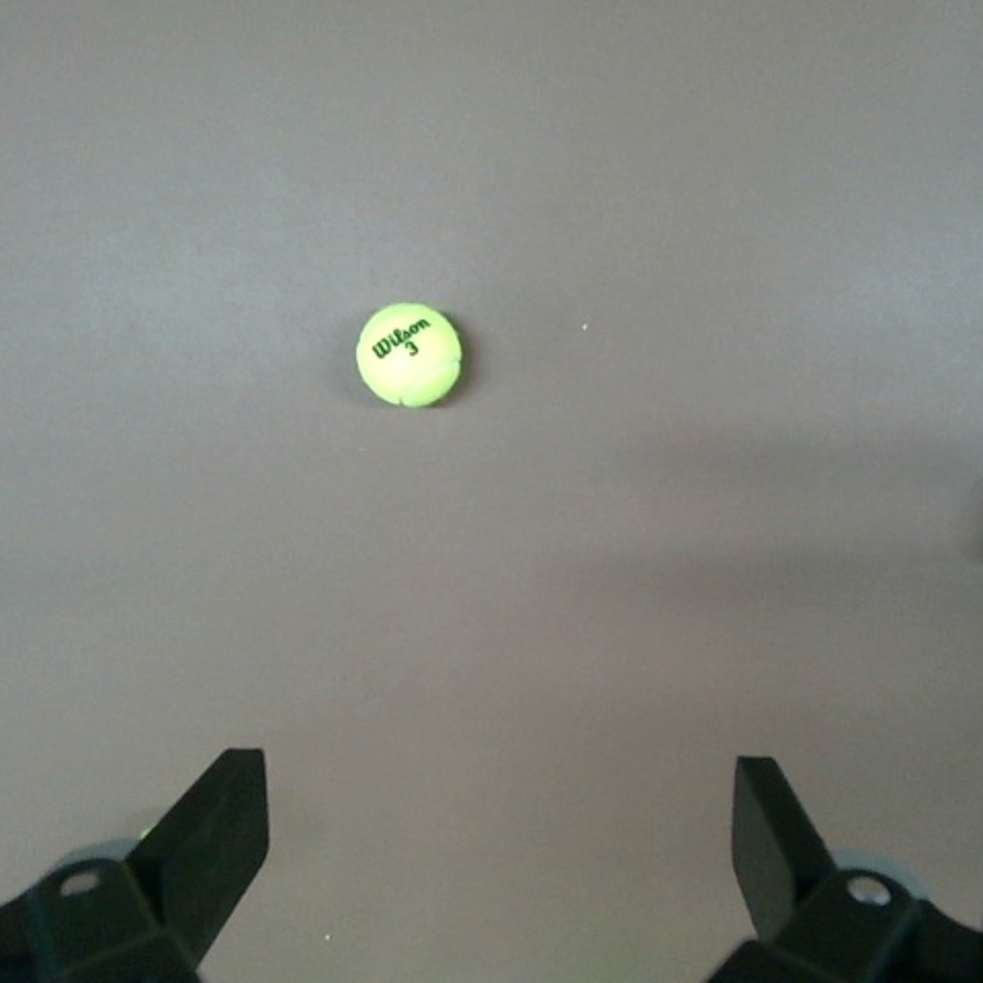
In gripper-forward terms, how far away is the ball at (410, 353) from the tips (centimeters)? 36.1 cm
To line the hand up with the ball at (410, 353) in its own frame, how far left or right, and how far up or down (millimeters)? Left 81 mm, up 126 mm
